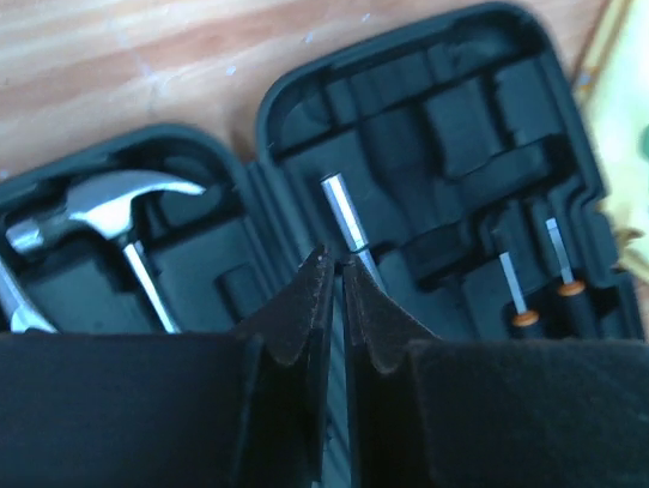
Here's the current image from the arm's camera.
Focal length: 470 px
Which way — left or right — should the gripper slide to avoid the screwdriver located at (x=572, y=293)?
left

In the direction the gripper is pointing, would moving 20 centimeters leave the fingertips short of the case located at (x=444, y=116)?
no

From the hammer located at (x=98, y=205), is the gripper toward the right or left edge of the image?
right

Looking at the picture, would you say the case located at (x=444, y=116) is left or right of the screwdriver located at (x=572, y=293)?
left

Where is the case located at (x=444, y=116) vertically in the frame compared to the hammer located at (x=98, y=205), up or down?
up

